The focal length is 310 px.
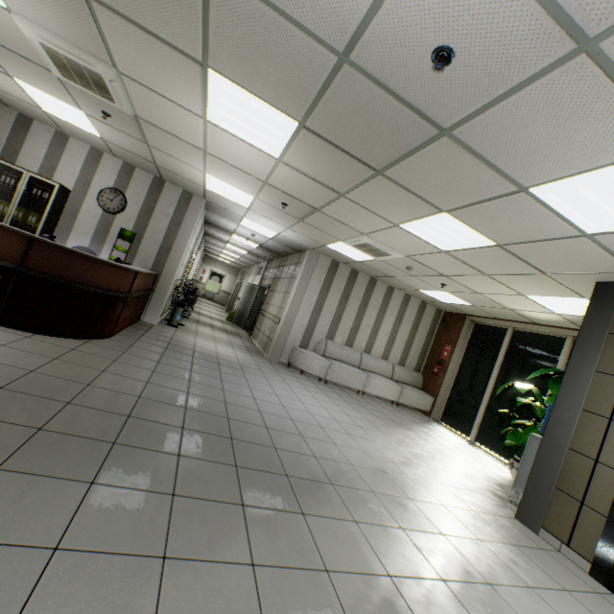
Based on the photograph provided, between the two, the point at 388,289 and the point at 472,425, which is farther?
the point at 388,289

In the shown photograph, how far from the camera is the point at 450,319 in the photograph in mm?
9766

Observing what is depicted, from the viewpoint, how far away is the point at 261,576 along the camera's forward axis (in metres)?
1.73

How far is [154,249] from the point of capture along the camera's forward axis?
24.0 ft

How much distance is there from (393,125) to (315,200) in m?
2.43

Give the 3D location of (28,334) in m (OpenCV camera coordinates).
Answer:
(-3.54, 0.35, 3.90)

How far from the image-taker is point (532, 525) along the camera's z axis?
3.77 metres

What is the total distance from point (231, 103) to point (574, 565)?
613 cm

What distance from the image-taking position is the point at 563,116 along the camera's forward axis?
2.02 metres

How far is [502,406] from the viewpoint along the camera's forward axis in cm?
754

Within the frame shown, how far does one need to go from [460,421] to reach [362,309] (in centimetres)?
406

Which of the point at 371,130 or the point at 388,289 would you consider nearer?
the point at 371,130

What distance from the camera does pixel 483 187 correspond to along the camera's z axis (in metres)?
3.05

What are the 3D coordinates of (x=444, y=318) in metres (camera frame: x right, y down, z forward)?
(4.49, 0.36, 10.02)

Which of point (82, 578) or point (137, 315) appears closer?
point (82, 578)

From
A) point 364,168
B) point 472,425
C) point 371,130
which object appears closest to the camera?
point 371,130

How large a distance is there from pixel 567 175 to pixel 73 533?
4.09 meters

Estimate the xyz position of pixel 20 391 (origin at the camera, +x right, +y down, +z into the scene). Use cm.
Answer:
(-243, 72, 261)

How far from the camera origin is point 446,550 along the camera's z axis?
2.67 m

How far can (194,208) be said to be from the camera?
7.47 meters

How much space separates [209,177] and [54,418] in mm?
4790

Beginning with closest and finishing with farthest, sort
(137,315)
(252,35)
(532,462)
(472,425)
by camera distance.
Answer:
(252,35) → (532,462) → (137,315) → (472,425)

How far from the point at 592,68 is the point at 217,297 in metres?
25.1
